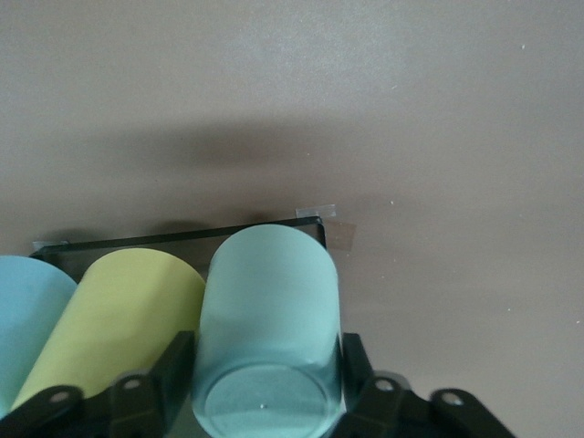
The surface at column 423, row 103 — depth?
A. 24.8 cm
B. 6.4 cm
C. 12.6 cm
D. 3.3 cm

A

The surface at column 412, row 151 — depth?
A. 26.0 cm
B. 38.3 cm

A

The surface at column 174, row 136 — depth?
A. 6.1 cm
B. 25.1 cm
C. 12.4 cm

B

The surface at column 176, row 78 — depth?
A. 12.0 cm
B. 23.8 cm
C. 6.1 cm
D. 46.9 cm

B

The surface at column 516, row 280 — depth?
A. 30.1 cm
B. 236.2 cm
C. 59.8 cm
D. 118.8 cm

A

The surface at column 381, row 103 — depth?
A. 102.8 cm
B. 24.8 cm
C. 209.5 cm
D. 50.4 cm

B

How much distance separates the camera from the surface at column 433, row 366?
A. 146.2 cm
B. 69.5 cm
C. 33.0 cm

C

